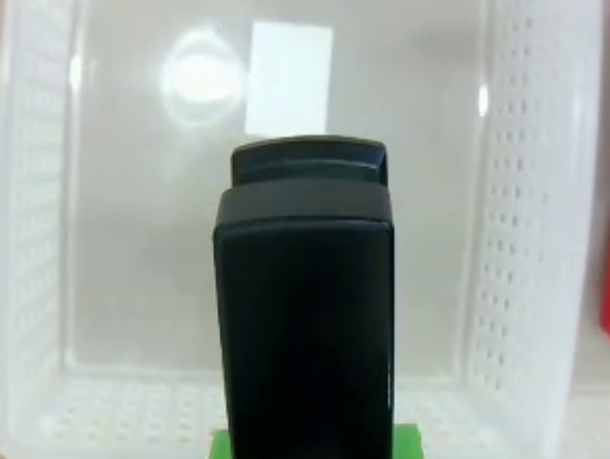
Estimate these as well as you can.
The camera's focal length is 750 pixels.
If I'm looking through this camera, how far away is the spot at pixel (509, 356)?
Options: 19.3 centimeters | 49.7 centimeters | 31.0 centimeters
31.0 centimeters
If you measured from the camera, how much farther would the spot at pixel (422, 177) be than the spot at pixel (544, 102)?
Options: 8.1 centimeters | 4.9 centimeters
4.9 centimeters
For this image, determine the depth of the spot at pixel (482, 113).
Options: 54.8 centimeters | 34.2 centimeters
34.2 centimeters
If I'm looking through this camera, how far away is the spot at pixel (588, 362)?
Options: 35.9 centimeters | 20.0 centimeters
35.9 centimeters
For the log: distance between the spot at pixel (422, 177) and the spot at pixel (544, 102)?
Options: 3.5 centimeters | 14.3 centimeters | 7.1 centimeters
7.1 centimeters
